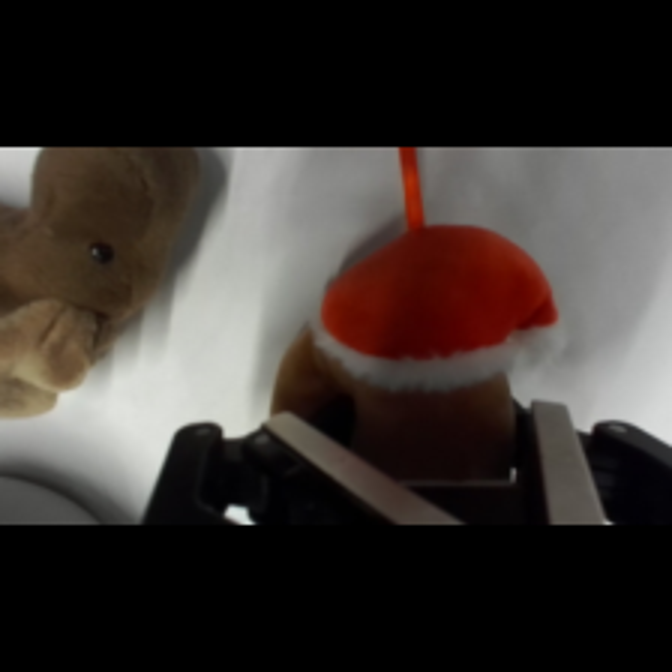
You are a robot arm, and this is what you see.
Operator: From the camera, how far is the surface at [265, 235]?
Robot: 153 mm
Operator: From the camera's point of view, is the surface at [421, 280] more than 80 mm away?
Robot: yes
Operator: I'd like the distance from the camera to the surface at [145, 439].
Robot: 185 mm
